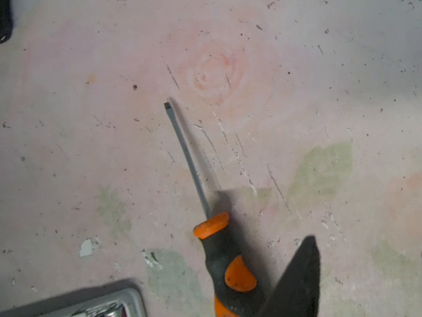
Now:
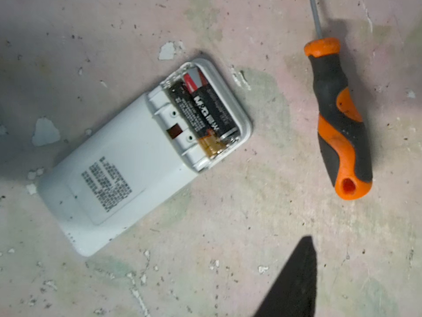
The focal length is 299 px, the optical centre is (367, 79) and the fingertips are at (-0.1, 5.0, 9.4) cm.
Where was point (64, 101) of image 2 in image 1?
[1, 313]
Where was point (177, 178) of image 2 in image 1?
out of view
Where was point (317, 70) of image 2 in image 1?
[206, 251]
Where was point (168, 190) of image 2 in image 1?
out of view
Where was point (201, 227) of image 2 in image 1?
out of view
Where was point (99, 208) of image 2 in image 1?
out of view
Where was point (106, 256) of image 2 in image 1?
out of view
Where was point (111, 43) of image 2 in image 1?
[38, 251]
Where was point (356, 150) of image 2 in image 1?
out of view
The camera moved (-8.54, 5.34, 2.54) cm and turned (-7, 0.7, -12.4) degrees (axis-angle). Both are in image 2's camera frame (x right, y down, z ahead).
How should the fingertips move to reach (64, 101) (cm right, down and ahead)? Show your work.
Same point in image 1: (1, 313)
Lens distortion: small, but non-square pixels can throw off triangulation
Estimated depth: about 19.1 cm
Right of the camera = (x - centre x) * depth / focal length = (64 - 367) * 19.1 / 299 = -19.4 cm
Down from the camera = (y - centre y) * depth / focal length = (101 - 79) * 19.1 / 299 = 1.4 cm
Offset = (right, down, depth) - fingertips = (-19.4, 1.4, 19.1) - (-0.1, 5.0, 9.4) = (-19.3, -3.6, 9.7) cm
Is that point where the fingertips would close? no
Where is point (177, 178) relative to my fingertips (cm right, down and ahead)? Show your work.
Same point in image 1: out of view, so can't triangulate
Estimated depth: about 17.0 cm
Right of the camera: about -10.8 cm
Down from the camera: about 5.2 cm
Offset = (right, down, depth) - fingertips = (-10.8, 5.2, 17.0) - (-0.1, 5.0, 9.4) = (-10.7, 0.2, 7.6) cm
Is that point where the fingertips would close? no
